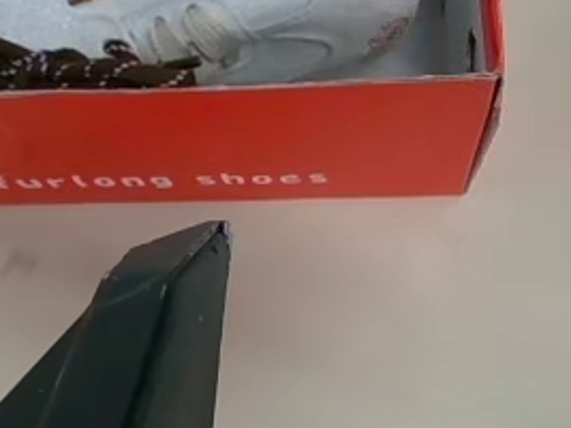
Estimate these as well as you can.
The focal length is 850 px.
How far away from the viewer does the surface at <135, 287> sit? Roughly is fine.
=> I'd say 3 in.
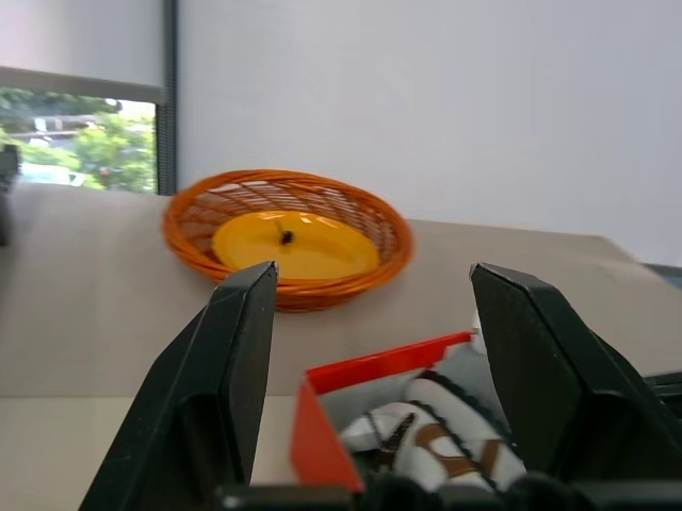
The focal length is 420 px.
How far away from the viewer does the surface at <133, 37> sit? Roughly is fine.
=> I'd say 26 in.
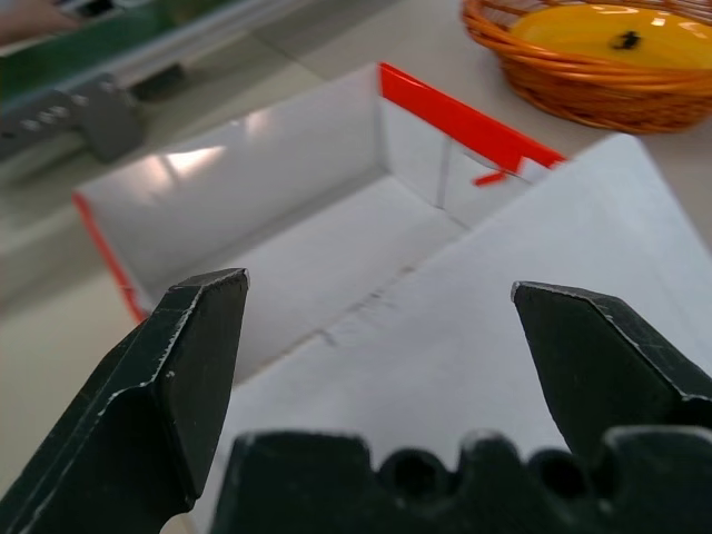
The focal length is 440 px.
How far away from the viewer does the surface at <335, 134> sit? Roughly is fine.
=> I'd say 11 in.
